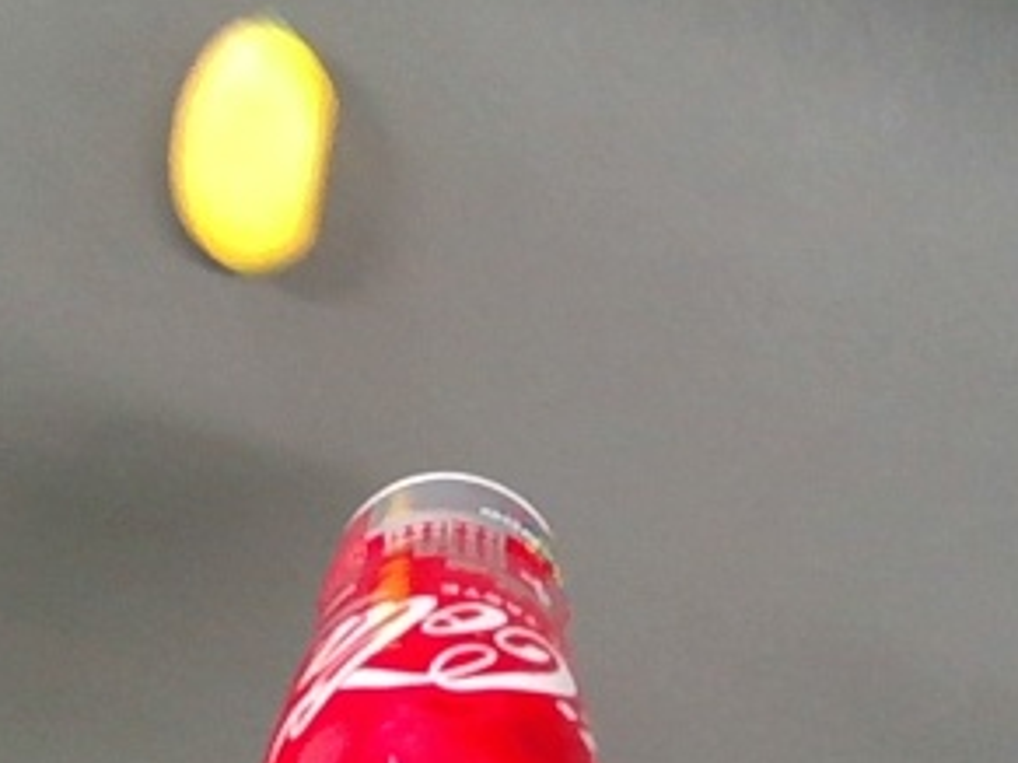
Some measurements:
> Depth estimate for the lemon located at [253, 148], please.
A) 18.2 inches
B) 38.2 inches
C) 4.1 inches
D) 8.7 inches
A) 18.2 inches
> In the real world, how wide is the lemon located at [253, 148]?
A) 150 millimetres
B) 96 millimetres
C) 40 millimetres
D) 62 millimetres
D) 62 millimetres
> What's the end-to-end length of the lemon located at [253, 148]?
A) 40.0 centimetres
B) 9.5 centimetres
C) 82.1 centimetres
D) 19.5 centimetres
B) 9.5 centimetres
